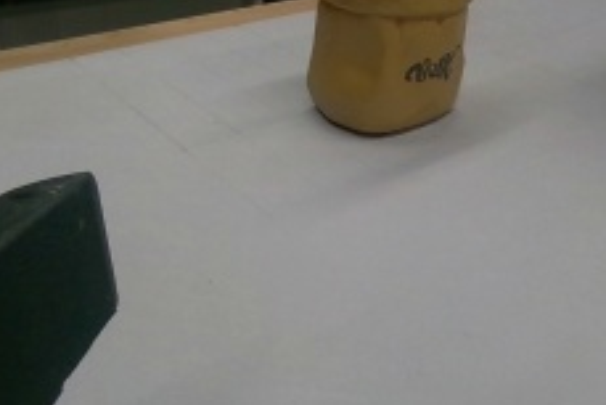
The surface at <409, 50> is 4.5 centimeters above the table.
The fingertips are 7.9 centimeters off the table.
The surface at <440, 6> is 6.4 centimeters above the table.
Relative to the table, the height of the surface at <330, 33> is 4.8 centimeters.
